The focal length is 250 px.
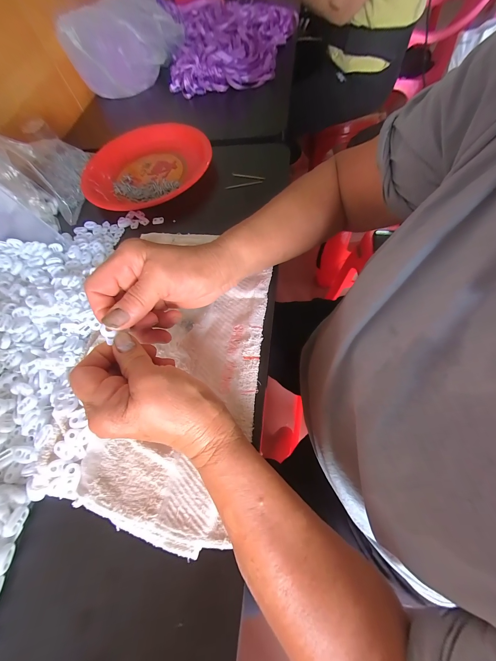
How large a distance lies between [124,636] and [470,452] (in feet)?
0.942

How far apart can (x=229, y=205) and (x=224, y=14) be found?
48.9 cm

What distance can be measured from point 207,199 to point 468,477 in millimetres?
495

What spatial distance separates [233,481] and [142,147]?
1.926 ft

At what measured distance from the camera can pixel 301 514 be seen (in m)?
0.186

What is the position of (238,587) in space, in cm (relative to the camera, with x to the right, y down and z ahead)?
(-0.7, 19.8, 19.0)

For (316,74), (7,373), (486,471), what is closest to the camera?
(486,471)

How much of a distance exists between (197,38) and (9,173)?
0.567 m

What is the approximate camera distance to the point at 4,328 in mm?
309

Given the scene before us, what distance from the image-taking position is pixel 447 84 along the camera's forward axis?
18.4 cm

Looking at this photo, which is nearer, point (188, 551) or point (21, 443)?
point (188, 551)

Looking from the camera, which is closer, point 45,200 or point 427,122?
point 427,122

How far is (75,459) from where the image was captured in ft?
0.816

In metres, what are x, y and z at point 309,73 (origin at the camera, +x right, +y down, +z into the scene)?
(0.209, -0.873, 0.837)

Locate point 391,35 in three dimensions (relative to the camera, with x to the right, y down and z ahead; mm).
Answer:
(448, -922, 771)

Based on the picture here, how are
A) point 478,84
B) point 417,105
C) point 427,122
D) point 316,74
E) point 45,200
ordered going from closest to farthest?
point 478,84 < point 427,122 < point 417,105 < point 45,200 < point 316,74

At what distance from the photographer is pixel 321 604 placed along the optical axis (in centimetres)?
15.8

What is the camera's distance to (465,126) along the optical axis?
0.173m

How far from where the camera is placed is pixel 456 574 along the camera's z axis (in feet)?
0.477

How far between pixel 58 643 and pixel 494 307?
0.408 meters

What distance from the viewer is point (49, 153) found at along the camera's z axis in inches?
16.03

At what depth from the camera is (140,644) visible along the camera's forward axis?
7.53 inches

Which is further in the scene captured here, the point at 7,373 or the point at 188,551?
the point at 7,373
